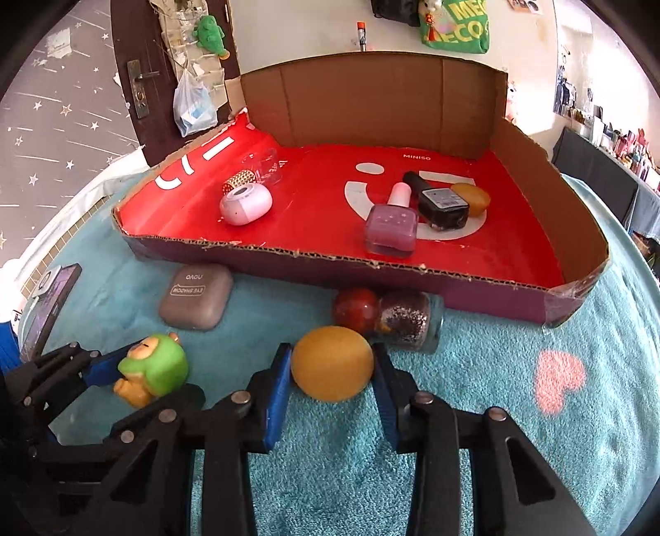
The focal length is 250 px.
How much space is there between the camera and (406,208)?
6.60 inches

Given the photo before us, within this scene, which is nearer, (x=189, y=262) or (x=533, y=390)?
(x=533, y=390)

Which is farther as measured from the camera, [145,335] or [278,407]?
[145,335]

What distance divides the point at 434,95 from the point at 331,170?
168 mm

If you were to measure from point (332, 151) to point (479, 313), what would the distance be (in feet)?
0.900

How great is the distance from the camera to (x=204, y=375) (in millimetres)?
125

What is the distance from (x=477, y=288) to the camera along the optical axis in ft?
0.338

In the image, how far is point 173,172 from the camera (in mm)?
221

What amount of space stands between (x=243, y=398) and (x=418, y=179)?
0.214 m

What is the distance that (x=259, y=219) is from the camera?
8.25 inches

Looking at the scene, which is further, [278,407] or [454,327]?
[454,327]

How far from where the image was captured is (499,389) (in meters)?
0.102

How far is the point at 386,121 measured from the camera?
0.901 feet

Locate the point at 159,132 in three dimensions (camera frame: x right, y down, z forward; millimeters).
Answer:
(-666, -598, 680)

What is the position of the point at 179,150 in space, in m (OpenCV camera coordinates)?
(-0.174, -0.156, 0.221)

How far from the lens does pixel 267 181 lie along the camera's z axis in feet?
0.862

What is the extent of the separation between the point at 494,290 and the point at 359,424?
8.8 centimetres
